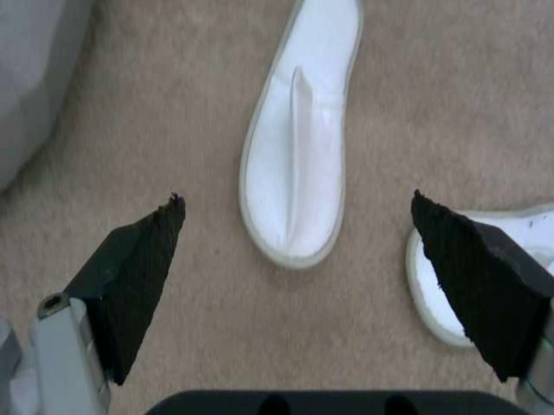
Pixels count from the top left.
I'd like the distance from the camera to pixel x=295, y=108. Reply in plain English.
That's 282 millimetres.

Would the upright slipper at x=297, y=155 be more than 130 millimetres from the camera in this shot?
Yes

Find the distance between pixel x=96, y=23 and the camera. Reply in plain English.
305 millimetres.

